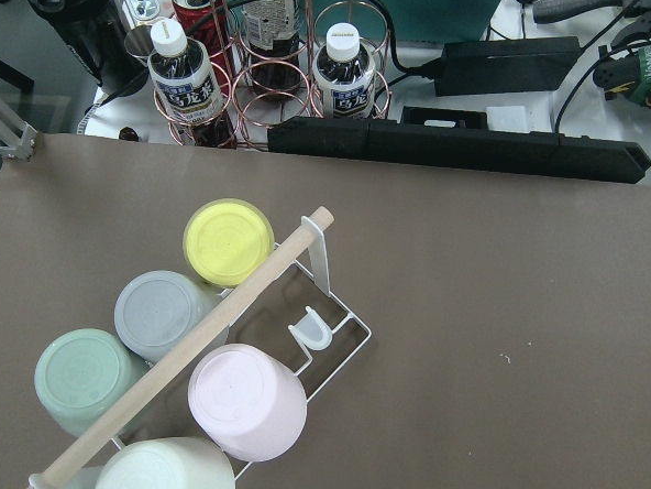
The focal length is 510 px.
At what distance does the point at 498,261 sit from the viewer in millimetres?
509

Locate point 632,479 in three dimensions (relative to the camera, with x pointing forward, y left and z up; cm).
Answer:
(44.1, -26.5, -20.2)

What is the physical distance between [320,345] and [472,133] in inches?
11.31

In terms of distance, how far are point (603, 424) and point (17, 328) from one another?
21.68 inches

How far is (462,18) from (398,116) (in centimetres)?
13.9

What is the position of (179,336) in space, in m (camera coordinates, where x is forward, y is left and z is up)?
(0.330, 0.094, -0.060)

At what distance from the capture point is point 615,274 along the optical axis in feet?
1.649

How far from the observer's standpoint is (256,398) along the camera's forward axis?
31.3 cm

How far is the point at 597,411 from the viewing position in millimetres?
460

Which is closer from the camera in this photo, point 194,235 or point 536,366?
point 194,235

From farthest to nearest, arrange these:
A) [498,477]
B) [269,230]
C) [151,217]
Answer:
[151,217]
[498,477]
[269,230]

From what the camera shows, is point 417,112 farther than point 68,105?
No

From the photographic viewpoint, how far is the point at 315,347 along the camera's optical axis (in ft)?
1.068

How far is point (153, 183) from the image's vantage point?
541 millimetres

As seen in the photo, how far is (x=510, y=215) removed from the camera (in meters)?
0.525

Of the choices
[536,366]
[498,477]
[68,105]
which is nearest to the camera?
[498,477]

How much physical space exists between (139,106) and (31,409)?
0.401 m

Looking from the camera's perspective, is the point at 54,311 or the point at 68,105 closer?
the point at 54,311

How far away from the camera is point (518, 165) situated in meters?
0.531

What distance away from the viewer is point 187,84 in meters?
0.498

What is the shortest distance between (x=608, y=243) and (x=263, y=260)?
0.362 meters

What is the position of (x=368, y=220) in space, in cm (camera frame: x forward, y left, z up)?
(52.5, -4.4, 2.4)

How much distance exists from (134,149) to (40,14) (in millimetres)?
174
